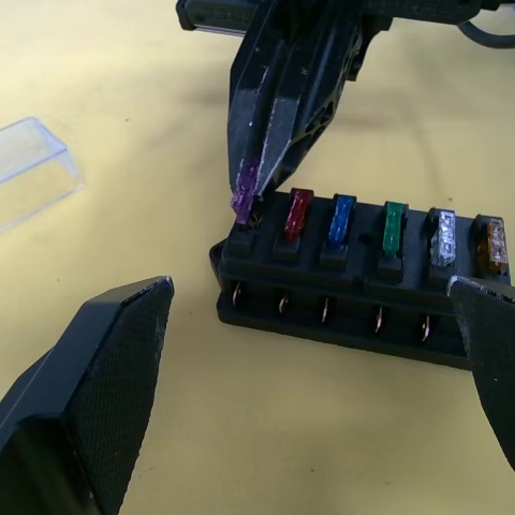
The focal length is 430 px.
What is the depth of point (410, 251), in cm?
13.6
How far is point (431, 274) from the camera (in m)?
0.127
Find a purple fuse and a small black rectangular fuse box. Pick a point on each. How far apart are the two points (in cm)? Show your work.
Purple fuse: pixel (243, 199), depth ≈ 12.8 cm
Small black rectangular fuse box: pixel (352, 274), depth ≈ 13.1 cm
Offset in the image plane ≈ 4.1 cm
Depth offset = 13.1 − 12.8 = 0.3 cm
Distance = √(offset in the image plane² + depth offset²) = √(4.1² + 0.3²) = 4.1 cm
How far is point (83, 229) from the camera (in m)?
0.180
